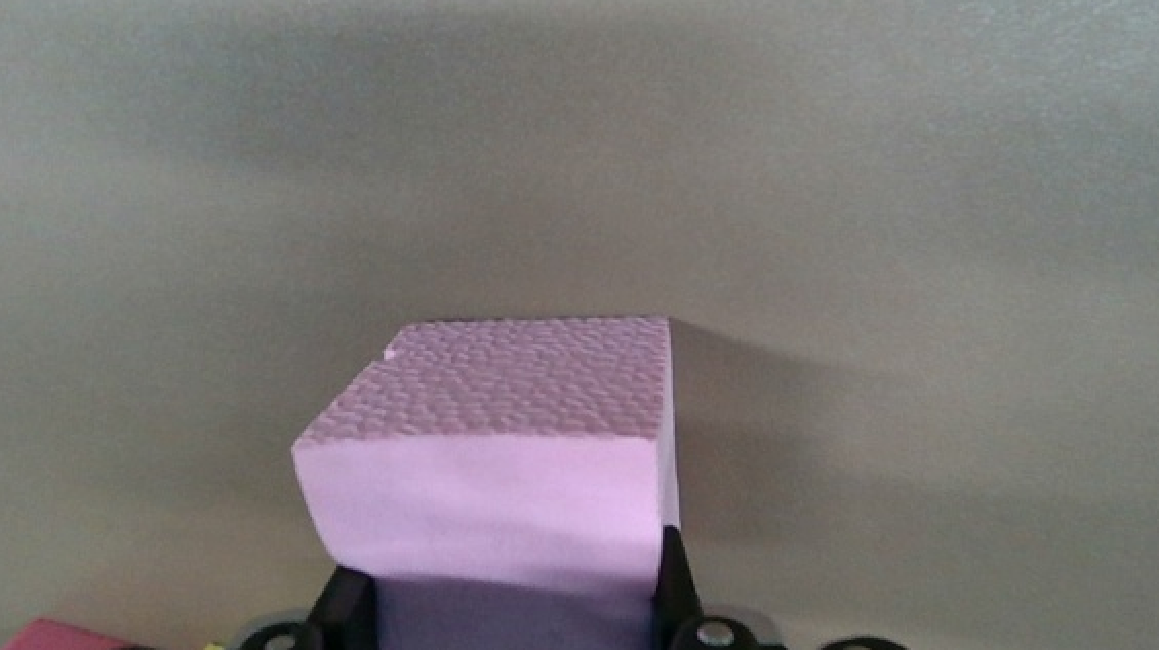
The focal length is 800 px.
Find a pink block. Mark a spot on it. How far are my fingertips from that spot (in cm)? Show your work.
Where the fingertips would meet: pixel (518, 562), depth ≈ 16.4 cm
Pink block: pixel (491, 470), depth ≈ 12.1 cm
Ahead = object depth - fingertip depth = 12.1 - 16.4 = -4.3 cm
Right of the fingertips ≈ -0.1 cm
Down from the fingertips ≈ -3.0 cm
Distance = √(ahead² + right² + down²) = √((-4.3)² + (-0.1)² + (-3.0)²) = 5.2 cm
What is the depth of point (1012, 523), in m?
0.171
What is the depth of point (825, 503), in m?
0.178
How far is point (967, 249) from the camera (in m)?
0.155
